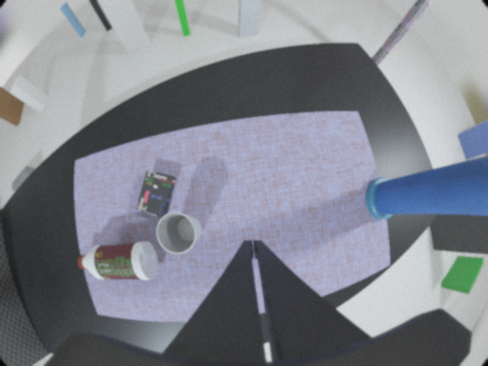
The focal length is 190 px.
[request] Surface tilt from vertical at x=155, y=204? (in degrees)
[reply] roughly 90°
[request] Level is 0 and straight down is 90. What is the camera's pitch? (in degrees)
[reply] roughly 80°
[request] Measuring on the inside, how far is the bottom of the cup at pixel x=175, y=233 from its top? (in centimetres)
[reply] roughly 7 centimetres
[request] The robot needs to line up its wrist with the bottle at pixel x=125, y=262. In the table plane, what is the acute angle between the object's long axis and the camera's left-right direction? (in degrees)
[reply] roughly 11°
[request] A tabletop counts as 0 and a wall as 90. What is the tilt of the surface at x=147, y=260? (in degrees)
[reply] roughly 90°
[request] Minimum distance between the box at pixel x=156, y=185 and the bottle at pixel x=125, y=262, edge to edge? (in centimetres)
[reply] roughly 5 centimetres
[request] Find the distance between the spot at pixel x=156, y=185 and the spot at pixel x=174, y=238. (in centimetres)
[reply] roughly 10 centimetres
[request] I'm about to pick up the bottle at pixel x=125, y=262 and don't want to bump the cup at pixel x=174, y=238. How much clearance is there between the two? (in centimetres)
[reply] roughly 5 centimetres
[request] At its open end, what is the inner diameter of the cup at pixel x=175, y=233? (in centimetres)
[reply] roughly 5 centimetres
